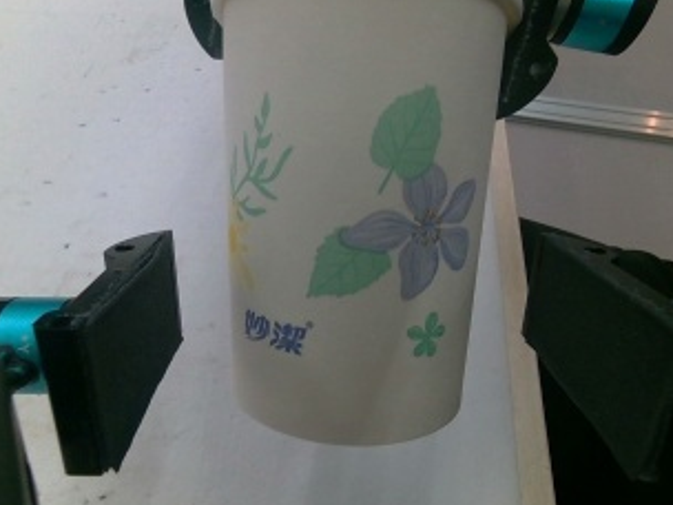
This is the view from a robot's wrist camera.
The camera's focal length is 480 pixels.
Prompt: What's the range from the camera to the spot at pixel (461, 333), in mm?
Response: 101 millimeters.

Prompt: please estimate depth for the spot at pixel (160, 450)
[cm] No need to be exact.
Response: 17 centimeters.

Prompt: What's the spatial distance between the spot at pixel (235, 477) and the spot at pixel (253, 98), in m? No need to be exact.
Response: 0.14 meters.

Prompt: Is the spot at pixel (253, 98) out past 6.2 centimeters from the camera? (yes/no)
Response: Yes.

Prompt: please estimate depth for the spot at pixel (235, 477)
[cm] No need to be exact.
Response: 17 centimeters.

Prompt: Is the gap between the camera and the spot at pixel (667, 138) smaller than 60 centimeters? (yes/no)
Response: No.

